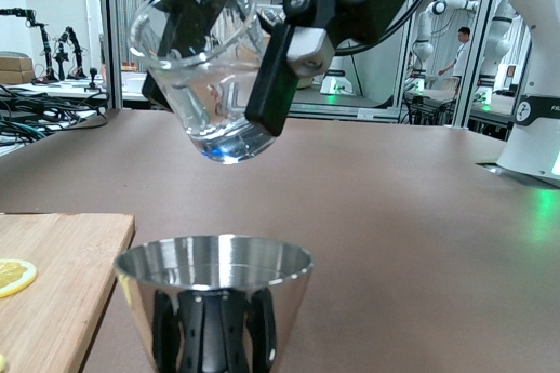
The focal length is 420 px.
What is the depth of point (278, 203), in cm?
56.3
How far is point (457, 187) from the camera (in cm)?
70.3
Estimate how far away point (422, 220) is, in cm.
54.3
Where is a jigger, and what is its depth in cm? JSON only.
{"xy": [215, 298], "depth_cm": 9.2}
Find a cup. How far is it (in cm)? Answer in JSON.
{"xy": [196, 34], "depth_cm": 21.9}
